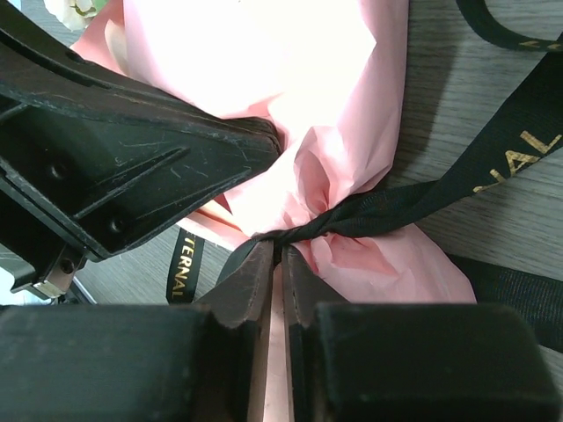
**Question:** Depth estimate for pixel 136,176, please. [m] No need to be exact.
**Answer:** 0.13 m

**Question:** Does pixel 35,83 appear deeper in the image than pixel 353,211? True or false?
**Answer:** false

**Question:** Work out how far pixel 91,255 is from pixel 35,83. [m] No need to be exact.
**Answer:** 0.06 m

**Question:** How far does pixel 279,129 lie from the point of view of this shot (m)? No need to be exact.
**Answer:** 0.13 m

**Question:** What depth does the camera see pixel 351,216 at (m)? No need to be exact.
**Answer:** 0.13 m

